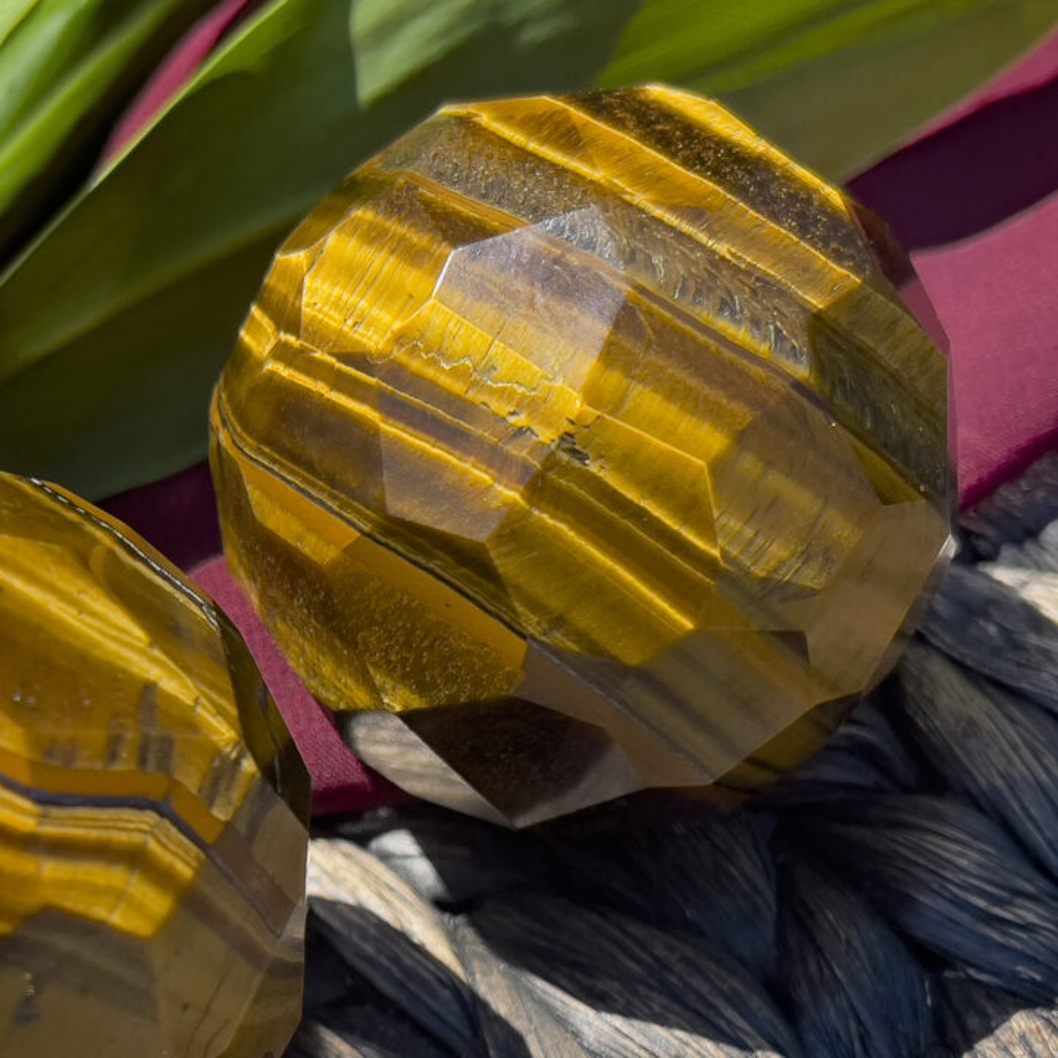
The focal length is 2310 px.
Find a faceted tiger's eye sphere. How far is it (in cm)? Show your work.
Location: (584, 453)
Endpoints: (254, 594), (907, 312)
Span in pixels = √((907 - 254)² + (594 - 312)²) = 711 px
True span ≈ 4.6 cm
Distance from the camera = focal length · true span / span in pixels = 2310 · 4.6 / 711 = 14.9 cm
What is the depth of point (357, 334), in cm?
14.9
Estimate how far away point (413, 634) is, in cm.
15.0
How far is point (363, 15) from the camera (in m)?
0.19
